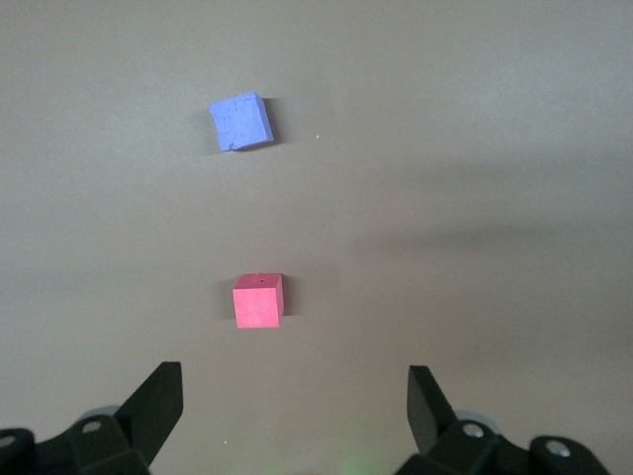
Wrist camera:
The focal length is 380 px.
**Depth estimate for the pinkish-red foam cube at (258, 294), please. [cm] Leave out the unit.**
52.7

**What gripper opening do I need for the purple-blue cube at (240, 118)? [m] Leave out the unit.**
0.062

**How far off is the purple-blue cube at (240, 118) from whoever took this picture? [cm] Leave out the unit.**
47.0

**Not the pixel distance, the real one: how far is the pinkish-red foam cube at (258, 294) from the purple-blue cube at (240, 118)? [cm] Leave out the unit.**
23.1

